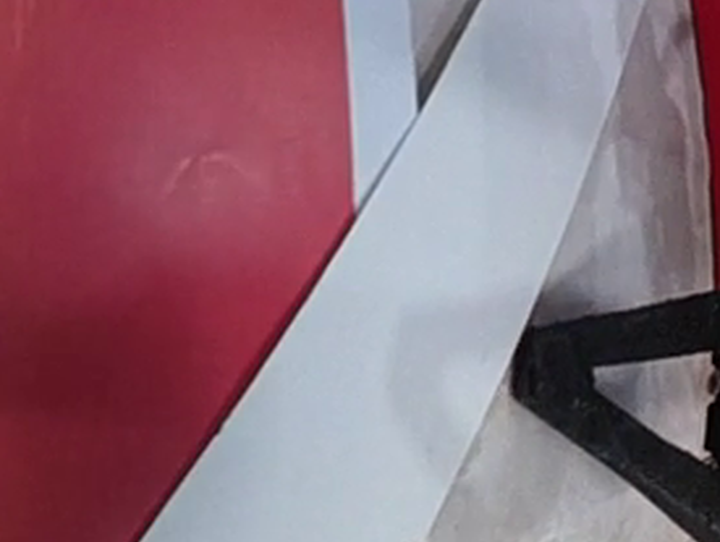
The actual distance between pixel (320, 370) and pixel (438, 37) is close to 7.1 cm.
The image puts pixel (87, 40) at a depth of 11.2 cm.
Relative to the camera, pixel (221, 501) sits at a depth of 12.6 cm.
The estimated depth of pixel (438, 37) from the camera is 17.3 cm.
